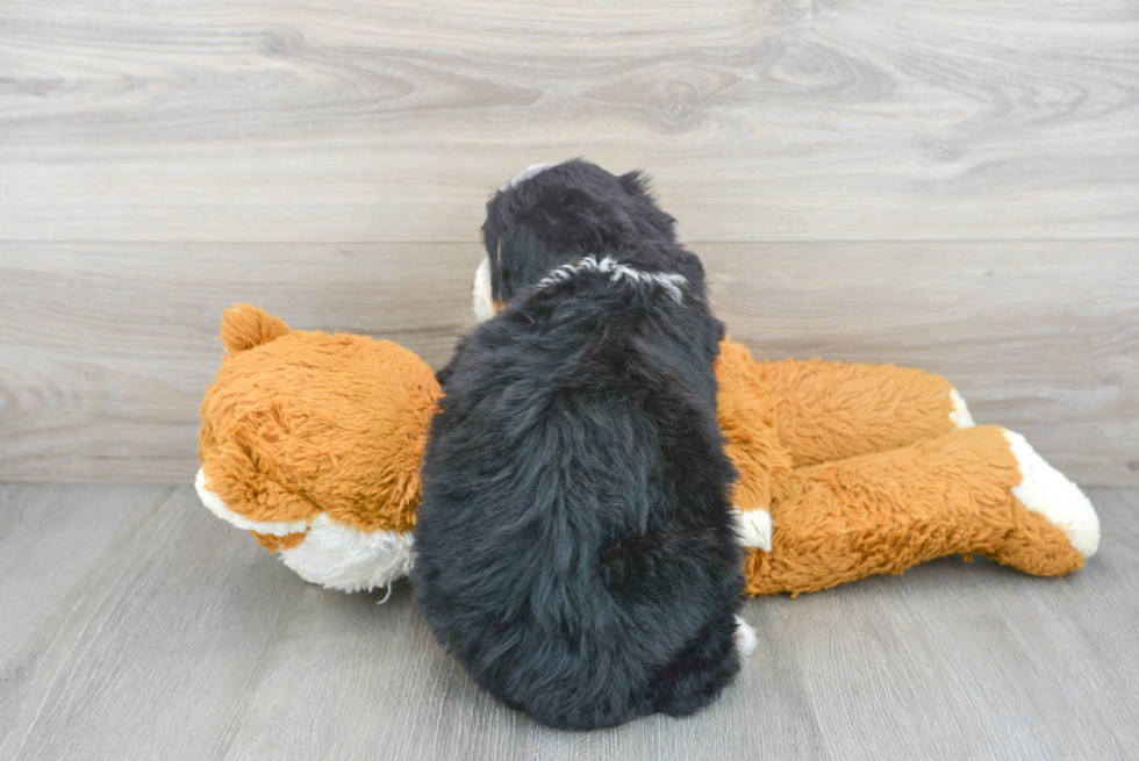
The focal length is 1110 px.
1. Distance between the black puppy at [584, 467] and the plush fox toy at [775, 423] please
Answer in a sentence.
The segment joining the black puppy at [584, 467] and the plush fox toy at [775, 423] has a length of 18.3 centimeters.
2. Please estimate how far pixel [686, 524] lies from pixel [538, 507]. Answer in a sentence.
Going straight from pixel [686, 524] to pixel [538, 507] covers 7.6 centimeters.
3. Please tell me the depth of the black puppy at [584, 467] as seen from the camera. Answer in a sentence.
The camera sees the black puppy at [584, 467] at a depth of 55.8 centimeters.
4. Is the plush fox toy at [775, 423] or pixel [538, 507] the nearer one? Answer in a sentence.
Between the plush fox toy at [775, 423] and pixel [538, 507], the one more in the foreground is pixel [538, 507].
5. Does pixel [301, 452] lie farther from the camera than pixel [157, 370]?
No
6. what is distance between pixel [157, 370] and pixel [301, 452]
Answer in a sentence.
The distance separating pixel [157, 370] and pixel [301, 452] is roughly 27.1 centimeters.
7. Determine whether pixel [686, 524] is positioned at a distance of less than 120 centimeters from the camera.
Yes
